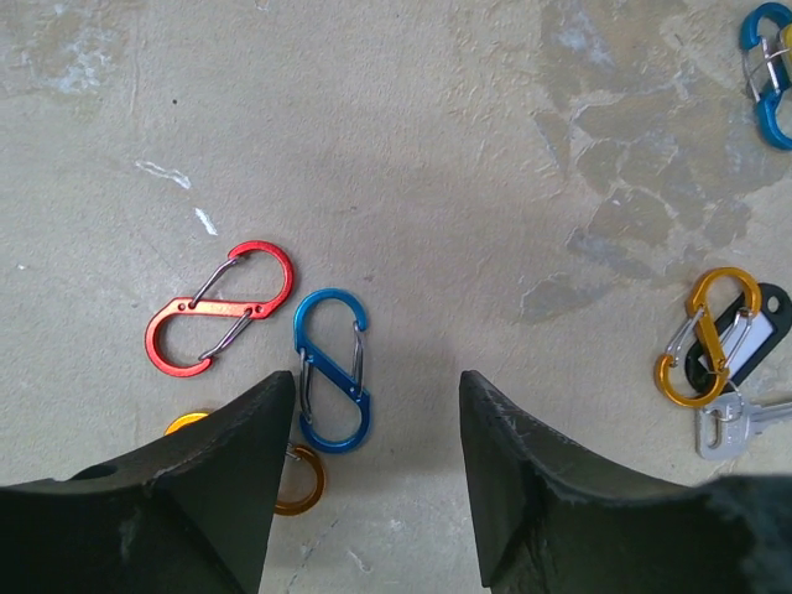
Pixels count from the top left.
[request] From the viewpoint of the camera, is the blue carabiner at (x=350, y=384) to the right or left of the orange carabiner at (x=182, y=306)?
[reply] right
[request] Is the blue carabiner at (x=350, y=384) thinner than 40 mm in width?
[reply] yes
